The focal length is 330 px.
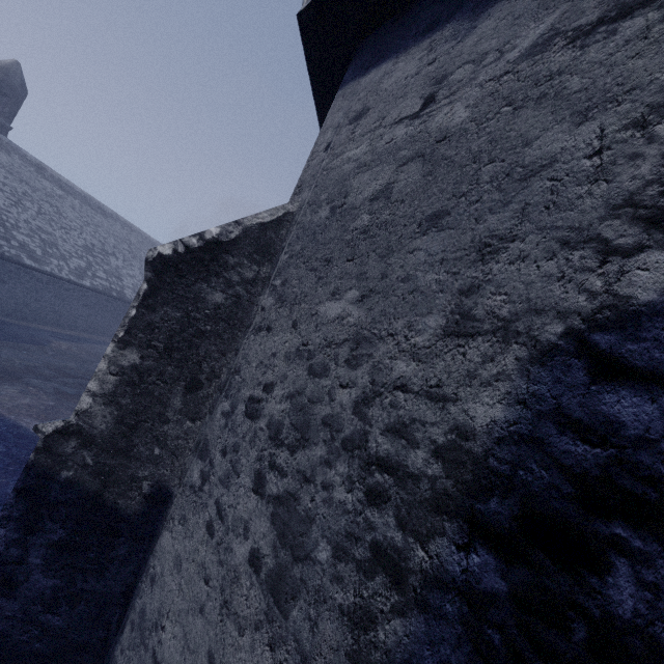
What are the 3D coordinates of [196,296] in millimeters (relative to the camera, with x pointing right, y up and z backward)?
(-1329, 351, -3260)

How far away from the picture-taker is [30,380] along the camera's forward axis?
33.1 ft

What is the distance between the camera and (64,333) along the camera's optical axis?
18.8 metres

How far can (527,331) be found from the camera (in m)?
1.42

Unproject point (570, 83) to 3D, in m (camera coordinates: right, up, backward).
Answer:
(1.23, 1.29, -1.72)

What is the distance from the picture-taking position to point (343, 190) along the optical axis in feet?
9.64

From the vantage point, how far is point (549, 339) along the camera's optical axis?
53.2 inches

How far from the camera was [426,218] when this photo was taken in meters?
2.09

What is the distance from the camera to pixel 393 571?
4.76 ft

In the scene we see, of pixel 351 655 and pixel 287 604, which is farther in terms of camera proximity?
pixel 287 604

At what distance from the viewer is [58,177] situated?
22.5 meters

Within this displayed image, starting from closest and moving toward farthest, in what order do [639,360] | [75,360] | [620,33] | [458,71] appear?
1. [639,360]
2. [620,33]
3. [458,71]
4. [75,360]

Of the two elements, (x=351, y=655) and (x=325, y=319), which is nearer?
(x=351, y=655)

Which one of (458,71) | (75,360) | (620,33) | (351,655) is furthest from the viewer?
(75,360)

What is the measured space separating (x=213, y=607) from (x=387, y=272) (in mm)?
2468

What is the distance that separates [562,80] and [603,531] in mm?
2120

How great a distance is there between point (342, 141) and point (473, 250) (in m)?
2.21

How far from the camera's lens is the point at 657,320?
44.9 inches

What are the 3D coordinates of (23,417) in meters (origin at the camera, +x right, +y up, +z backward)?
(-7.17, -1.99, -7.71)

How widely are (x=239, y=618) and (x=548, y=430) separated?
205cm

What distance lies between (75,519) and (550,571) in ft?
12.1

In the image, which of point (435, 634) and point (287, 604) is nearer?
point (435, 634)

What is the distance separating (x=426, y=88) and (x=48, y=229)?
24349 mm
